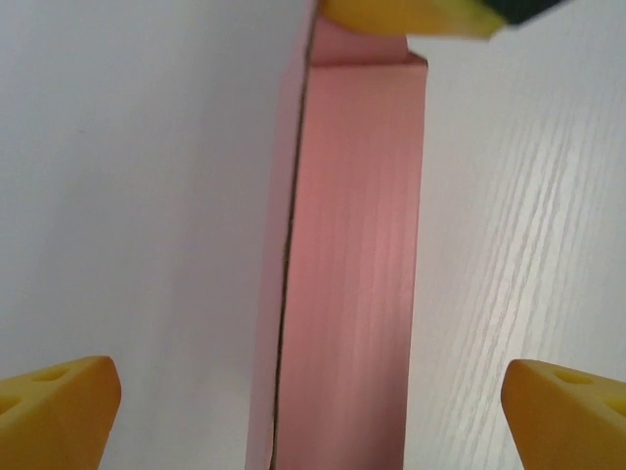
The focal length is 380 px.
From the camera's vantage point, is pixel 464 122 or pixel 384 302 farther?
pixel 464 122

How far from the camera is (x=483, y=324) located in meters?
0.202

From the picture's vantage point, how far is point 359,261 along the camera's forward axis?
0.105m

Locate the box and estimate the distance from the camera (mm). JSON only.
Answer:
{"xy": [352, 245], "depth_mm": 105}

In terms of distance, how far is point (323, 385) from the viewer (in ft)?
0.339

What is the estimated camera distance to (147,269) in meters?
0.221

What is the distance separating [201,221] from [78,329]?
9.5 centimetres

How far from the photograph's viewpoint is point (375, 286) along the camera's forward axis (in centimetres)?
10.5

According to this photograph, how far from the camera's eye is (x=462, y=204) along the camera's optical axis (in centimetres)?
20.9

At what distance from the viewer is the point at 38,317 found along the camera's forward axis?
0.225m

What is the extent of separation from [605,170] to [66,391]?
253 mm

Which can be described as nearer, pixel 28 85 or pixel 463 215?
pixel 463 215

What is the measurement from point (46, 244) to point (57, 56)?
4.70 inches

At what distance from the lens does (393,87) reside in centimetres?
10.5

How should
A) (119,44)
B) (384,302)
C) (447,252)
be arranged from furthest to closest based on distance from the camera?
(119,44) > (447,252) > (384,302)

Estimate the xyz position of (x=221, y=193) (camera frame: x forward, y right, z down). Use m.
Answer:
(0.222, -0.051, -0.024)

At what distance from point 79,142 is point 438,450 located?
271 millimetres

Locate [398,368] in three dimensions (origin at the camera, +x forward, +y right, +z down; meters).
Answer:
(0.104, 0.024, 0.036)
